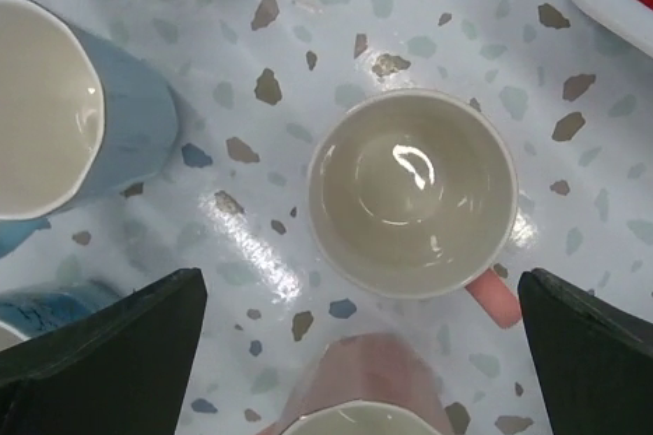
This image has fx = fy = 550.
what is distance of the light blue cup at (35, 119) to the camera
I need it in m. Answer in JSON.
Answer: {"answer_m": 0.263}
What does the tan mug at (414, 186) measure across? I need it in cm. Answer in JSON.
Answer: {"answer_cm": 8.0}
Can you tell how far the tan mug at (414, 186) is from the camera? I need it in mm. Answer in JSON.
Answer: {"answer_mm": 313}
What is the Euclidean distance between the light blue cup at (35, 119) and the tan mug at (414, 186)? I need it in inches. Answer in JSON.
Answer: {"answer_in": 7.7}
